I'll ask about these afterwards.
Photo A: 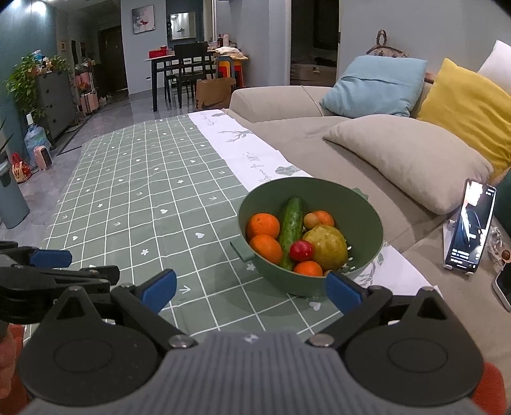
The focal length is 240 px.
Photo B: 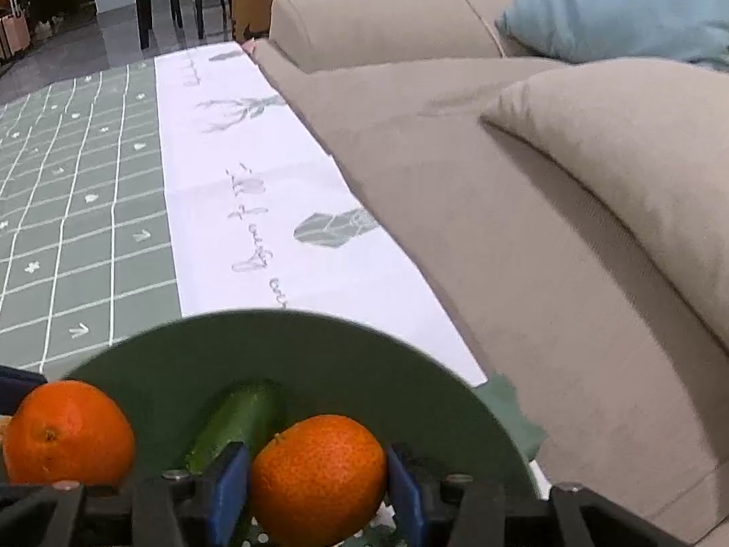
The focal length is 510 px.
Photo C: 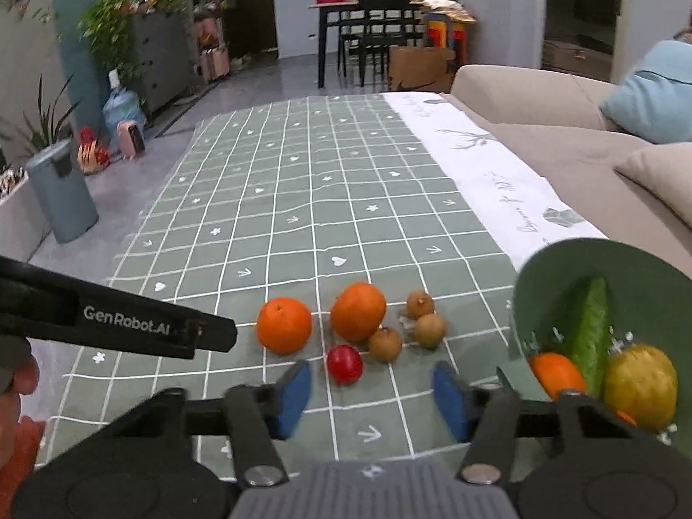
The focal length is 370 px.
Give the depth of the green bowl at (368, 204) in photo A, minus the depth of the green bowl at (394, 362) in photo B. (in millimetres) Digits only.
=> 136
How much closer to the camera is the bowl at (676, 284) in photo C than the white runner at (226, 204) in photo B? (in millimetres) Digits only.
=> 172
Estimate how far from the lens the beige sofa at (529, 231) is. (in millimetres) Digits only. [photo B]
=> 354
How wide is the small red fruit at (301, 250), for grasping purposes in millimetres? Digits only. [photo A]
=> 30
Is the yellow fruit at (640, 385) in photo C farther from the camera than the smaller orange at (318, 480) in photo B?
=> yes
